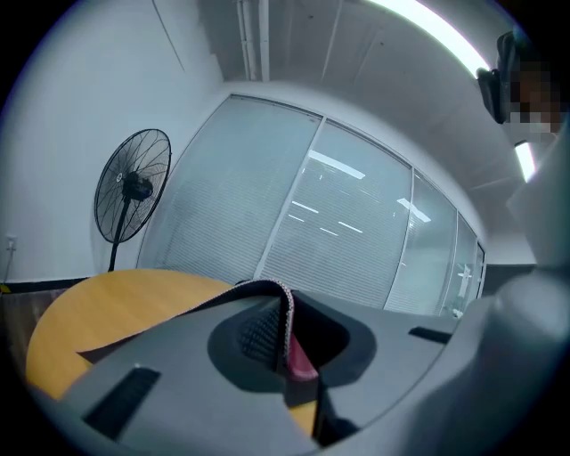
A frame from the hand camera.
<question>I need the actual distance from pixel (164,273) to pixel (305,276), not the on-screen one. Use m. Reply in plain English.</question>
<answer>Roughly 0.808 metres.</answer>
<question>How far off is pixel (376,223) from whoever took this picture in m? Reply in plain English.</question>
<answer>Its depth is about 0.947 metres.</answer>
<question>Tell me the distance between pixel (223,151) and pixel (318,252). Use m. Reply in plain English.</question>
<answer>Close to 1.068 metres.</answer>
